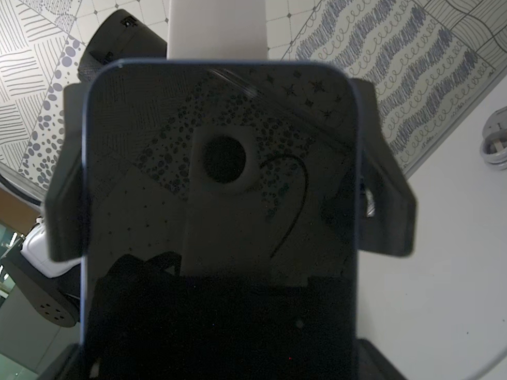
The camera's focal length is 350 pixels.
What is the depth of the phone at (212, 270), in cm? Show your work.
Real span ≈ 7.1 cm
Edges: (82, 269), (355, 272)
Span in the image = √((355 − 82)² + (272 − 269)²) = 273 px
Distance = focal length × real span / span in the image = 350 × 7.1 / 273 = 9.1 cm
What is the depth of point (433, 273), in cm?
41.4
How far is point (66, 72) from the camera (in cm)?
66.1
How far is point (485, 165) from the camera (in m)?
0.429
